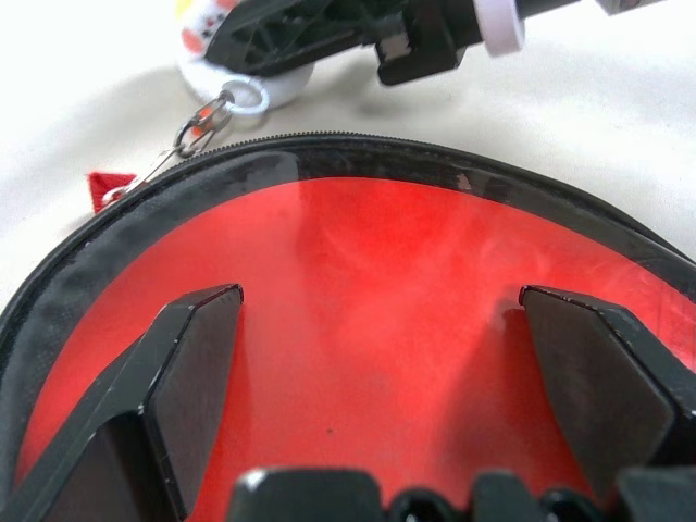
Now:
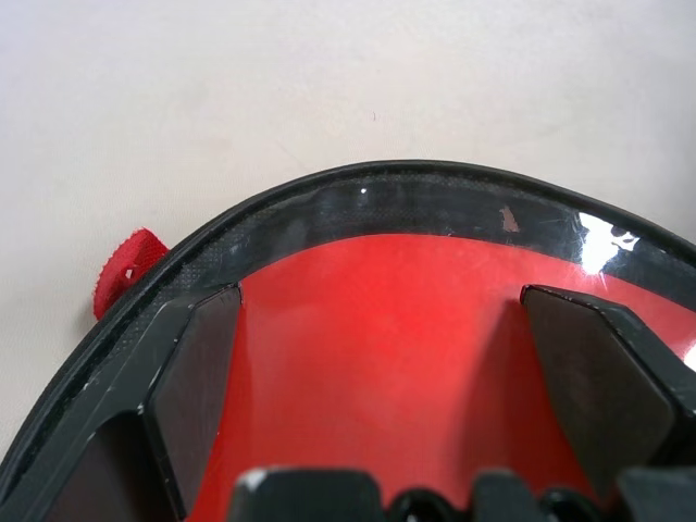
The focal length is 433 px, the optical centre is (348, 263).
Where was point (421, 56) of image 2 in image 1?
[499, 71]
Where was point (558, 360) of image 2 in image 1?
on the gripper
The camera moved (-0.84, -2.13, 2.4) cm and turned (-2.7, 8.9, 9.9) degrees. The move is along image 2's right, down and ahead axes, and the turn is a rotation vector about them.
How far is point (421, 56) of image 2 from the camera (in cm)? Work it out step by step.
Same point in image 1: (499, 71)
Lens distortion: small
Without the rotation = (499, 71) rotated by (2.7, -8.9, -9.9) degrees = (394, 36)
Disparity in x = 394 − 421 = -27 px
Pixels from centre = 394 − 348 = 46 px
Depth = (focal length × move right − pixels from centre × move ahead) ÷ disparity = (433 × (-0.84) − 46 × 2.4) ÷ (-27) = (-363.72 − 110.4) ÷ (-27) = -474.12 ÷ (-27) = 17.6 cm
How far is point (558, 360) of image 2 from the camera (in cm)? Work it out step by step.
Same point in image 1: it moves with the camera, so can't triangulate
Estimated depth ≈ 9.1 cm
